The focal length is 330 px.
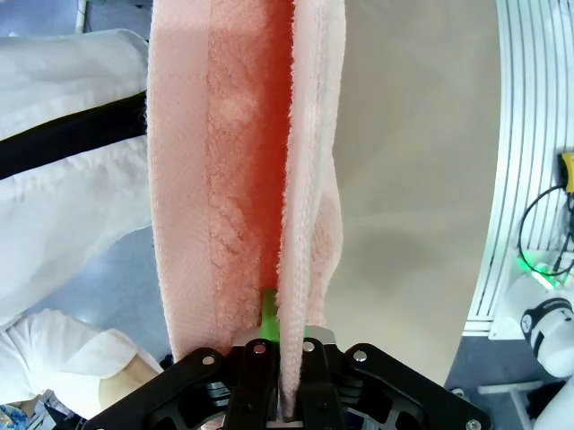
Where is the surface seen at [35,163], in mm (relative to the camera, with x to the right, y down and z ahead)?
(-330, -74, 333)

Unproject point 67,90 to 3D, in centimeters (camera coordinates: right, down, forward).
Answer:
(-31.0, -18.3, 36.2)

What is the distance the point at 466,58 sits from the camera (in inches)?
15.76

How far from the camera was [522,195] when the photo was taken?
0.559m

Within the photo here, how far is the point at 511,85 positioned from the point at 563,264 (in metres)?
0.417

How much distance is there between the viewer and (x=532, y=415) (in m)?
1.328

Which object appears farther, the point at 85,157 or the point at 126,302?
the point at 126,302

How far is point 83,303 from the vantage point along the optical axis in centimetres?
204.2

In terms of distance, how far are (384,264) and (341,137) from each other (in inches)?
8.75

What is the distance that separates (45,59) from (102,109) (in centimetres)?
12.9

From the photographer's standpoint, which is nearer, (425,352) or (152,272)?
(425,352)

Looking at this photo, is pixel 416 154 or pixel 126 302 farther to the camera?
pixel 126 302

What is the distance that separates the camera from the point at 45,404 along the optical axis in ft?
7.408

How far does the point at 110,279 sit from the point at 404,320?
191.4 centimetres

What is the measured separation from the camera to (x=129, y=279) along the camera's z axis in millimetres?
1837

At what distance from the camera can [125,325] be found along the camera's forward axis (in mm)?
1980

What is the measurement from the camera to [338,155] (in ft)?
1.618
